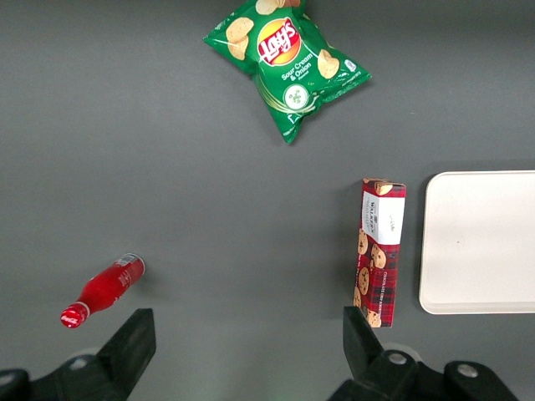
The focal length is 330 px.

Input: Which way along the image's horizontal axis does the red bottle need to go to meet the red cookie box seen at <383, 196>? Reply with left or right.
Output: right
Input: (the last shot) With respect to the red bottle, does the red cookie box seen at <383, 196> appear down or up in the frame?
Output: up
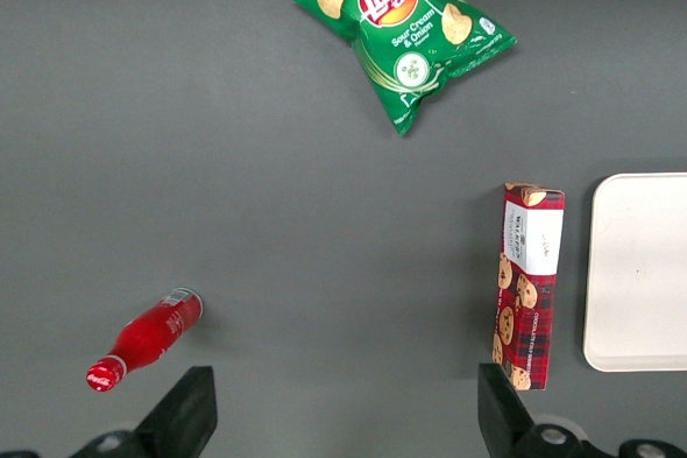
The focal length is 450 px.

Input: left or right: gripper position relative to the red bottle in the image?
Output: right
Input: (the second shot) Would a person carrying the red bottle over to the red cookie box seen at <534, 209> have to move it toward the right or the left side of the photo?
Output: right
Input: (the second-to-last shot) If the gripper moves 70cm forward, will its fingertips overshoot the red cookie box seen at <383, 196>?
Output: yes
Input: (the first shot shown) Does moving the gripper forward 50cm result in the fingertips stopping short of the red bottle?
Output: no
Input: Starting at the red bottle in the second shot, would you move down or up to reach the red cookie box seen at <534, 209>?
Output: up
